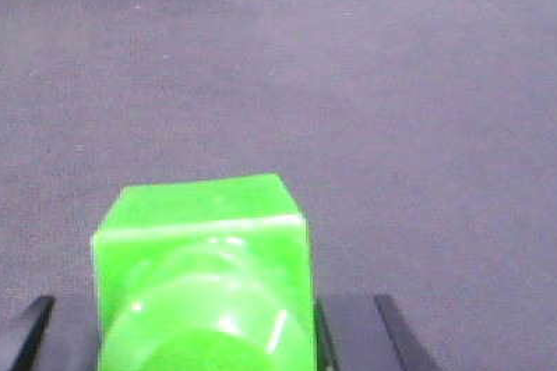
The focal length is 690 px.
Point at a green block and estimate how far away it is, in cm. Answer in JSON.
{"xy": [198, 246], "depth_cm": 10.4}
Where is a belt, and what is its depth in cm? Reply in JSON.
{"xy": [331, 78], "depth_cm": 77.5}
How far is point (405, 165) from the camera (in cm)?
66.4
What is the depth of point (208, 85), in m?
0.757
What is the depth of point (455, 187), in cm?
64.2
